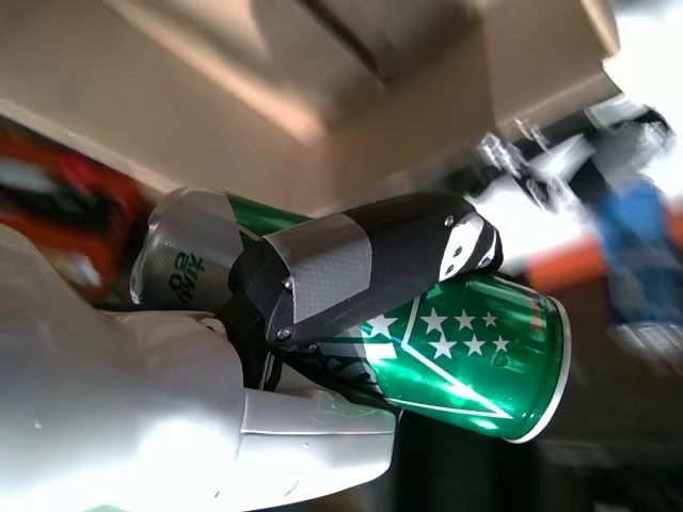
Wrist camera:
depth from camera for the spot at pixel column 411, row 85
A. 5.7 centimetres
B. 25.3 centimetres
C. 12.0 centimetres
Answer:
B. 25.3 centimetres
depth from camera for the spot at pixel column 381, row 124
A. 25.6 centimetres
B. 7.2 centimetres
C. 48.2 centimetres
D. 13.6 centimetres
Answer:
A. 25.6 centimetres
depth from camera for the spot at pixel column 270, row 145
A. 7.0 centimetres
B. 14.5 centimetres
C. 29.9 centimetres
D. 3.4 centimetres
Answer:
C. 29.9 centimetres
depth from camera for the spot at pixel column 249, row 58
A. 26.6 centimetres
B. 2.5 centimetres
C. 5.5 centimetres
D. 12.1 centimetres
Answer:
A. 26.6 centimetres
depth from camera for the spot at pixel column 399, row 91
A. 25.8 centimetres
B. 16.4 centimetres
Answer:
A. 25.8 centimetres
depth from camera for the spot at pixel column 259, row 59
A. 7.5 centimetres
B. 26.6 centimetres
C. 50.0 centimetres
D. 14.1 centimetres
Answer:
B. 26.6 centimetres
